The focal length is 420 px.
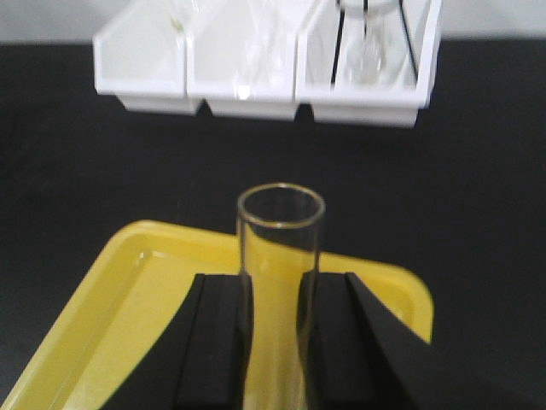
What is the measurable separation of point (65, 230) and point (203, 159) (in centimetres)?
19.7

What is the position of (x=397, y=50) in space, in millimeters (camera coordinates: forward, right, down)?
(553, 162, -185)

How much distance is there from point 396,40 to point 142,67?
0.414 meters

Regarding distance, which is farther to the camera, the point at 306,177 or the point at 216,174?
the point at 216,174

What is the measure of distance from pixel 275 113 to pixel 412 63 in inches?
7.51

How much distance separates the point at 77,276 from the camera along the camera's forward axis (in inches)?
19.22

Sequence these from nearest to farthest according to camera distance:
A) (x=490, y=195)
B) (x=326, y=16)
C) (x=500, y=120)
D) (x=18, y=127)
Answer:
(x=490, y=195)
(x=500, y=120)
(x=326, y=16)
(x=18, y=127)

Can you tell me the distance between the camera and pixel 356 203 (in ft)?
1.544

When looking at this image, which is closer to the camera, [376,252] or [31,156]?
[376,252]

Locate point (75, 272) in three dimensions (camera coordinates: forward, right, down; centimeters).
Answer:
(49.3, -22.9, 9.4)

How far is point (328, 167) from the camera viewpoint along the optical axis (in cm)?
51.6

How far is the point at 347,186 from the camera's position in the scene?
1.605 ft

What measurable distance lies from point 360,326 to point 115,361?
383mm

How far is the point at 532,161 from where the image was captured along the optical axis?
0.462m

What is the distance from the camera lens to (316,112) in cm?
56.7

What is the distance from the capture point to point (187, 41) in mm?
578

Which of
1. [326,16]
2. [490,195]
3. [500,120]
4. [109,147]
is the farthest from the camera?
[109,147]

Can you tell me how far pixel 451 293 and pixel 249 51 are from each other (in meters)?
0.501

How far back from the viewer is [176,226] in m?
0.462

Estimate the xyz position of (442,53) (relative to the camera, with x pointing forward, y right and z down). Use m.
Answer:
(0.629, 0.251, -0.206)

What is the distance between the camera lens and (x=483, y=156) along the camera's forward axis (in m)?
0.480

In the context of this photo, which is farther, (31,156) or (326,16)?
(31,156)

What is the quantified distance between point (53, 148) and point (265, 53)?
14.78 inches
